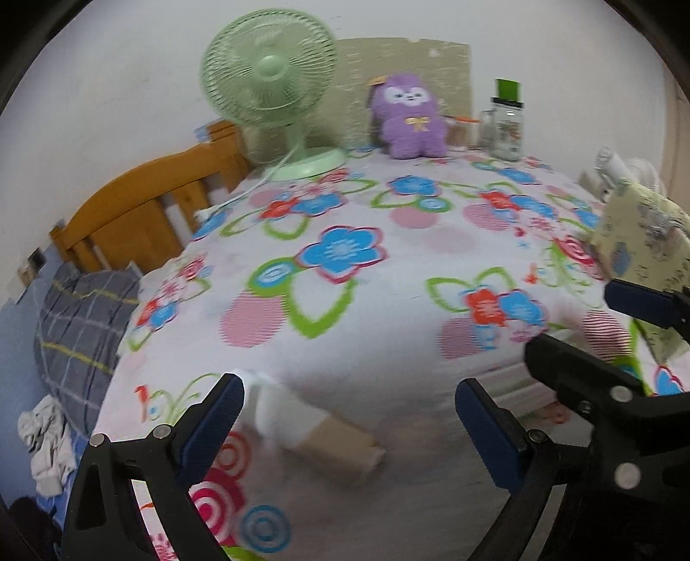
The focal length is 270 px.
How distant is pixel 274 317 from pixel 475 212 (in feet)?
0.82

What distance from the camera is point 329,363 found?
0.16 metres

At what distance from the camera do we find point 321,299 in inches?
8.05

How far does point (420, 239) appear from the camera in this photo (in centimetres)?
24.6

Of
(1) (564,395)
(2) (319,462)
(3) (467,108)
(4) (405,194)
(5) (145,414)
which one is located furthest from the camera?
(3) (467,108)

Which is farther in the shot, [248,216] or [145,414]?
[248,216]

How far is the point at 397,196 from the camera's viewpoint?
32.4 cm

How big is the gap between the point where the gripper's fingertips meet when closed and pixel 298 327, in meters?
0.07

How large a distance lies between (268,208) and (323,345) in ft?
0.84

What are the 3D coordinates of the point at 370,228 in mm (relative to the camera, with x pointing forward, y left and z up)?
(271, -23, 77)

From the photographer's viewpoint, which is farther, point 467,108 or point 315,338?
point 467,108

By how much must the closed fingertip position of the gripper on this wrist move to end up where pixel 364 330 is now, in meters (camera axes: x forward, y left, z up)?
(0.048, -0.011, 0.015)

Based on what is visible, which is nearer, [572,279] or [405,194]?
[572,279]

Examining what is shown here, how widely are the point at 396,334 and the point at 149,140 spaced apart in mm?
776

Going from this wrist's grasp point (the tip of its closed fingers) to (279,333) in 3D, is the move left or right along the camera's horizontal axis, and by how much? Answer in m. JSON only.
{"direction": "left", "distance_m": 0.049}

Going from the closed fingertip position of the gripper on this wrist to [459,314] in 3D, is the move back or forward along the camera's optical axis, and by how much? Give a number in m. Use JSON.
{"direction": "forward", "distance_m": 0.045}

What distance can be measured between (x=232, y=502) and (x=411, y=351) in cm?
14.1

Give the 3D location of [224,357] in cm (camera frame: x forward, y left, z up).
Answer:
(17.5, 9.0, -4.1)

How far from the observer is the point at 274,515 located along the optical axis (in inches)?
3.87

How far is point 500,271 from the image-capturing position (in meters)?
0.20

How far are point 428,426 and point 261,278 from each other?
18.4 cm

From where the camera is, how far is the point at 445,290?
0.19 m

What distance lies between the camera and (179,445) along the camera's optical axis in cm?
6.1

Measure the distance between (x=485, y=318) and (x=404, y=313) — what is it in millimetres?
59

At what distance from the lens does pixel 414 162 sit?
1.418 ft

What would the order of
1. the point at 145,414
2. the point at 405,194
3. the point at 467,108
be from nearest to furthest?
the point at 145,414, the point at 405,194, the point at 467,108

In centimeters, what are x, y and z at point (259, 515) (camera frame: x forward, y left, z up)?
(9.8, 4.5, -11.0)
